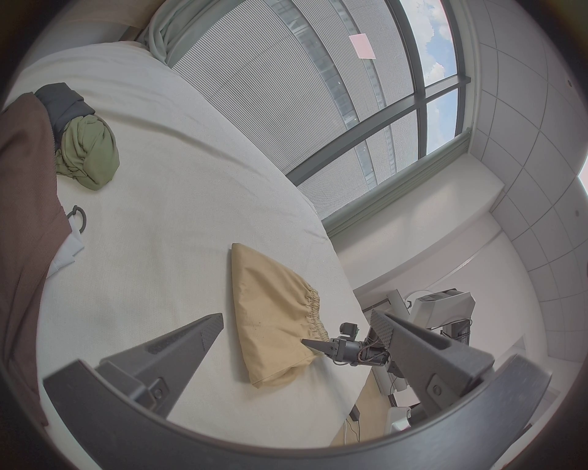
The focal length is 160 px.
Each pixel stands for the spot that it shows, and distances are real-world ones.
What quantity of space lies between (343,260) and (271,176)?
5.275 feet

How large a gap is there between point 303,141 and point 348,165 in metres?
0.515

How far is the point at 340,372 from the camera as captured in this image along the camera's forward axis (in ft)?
1.241

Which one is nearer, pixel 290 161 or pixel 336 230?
pixel 290 161

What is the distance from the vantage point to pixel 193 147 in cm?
36.7

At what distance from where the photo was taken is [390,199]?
6.071 ft

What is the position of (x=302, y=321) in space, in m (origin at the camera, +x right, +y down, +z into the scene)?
(0.020, 0.198, 0.336)

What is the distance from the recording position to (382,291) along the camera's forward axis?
221.8cm

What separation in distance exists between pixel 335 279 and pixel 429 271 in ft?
7.097

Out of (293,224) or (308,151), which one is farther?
(308,151)

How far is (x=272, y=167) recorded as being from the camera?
1.097m

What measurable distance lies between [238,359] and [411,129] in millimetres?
2232

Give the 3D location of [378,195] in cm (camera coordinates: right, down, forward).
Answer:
(101.4, -47.5, 174.6)

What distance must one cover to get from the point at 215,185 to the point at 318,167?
1.188 m

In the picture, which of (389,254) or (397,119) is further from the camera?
(389,254)

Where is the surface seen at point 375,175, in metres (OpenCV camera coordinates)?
(0.960, -0.710, 1.678)

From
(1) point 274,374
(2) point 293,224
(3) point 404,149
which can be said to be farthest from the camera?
(3) point 404,149

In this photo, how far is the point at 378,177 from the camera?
172.2 centimetres

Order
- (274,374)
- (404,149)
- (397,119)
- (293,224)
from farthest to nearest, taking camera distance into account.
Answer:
(404,149), (397,119), (293,224), (274,374)

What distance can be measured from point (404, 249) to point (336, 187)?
115.2cm

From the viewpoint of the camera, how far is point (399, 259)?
68.54 inches

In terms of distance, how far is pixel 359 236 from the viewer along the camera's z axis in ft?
6.825

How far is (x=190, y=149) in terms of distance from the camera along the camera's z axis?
35.4 cm
